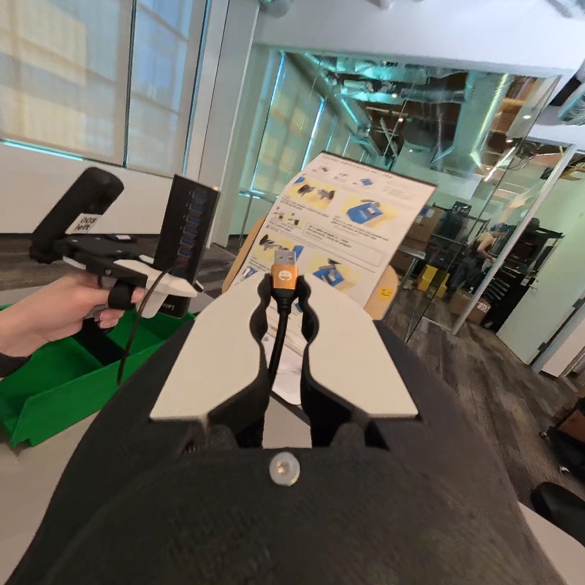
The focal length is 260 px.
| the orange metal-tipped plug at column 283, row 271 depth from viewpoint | 0.14 meters |
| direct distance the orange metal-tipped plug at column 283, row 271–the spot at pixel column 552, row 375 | 4.70 meters |
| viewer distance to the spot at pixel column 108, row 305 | 0.28 meters |
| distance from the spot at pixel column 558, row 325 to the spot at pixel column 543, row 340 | 0.24 meters |
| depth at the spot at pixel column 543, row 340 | 3.30 meters |
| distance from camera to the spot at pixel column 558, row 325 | 3.17 meters |
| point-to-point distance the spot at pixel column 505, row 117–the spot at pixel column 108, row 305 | 5.69 meters |
